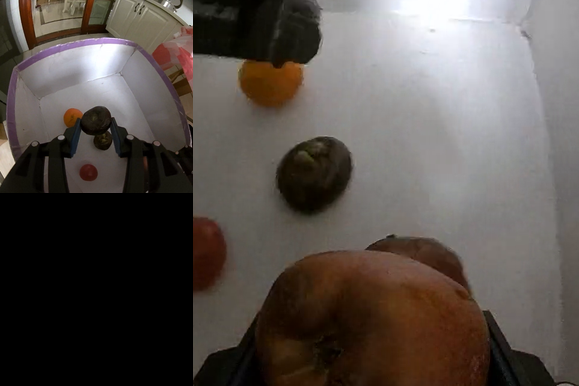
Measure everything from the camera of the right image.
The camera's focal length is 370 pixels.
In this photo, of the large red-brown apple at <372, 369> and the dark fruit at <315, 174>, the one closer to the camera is the large red-brown apple.
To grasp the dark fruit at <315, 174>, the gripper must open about 4.3 cm.
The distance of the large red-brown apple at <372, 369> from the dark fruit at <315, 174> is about 12.3 cm.
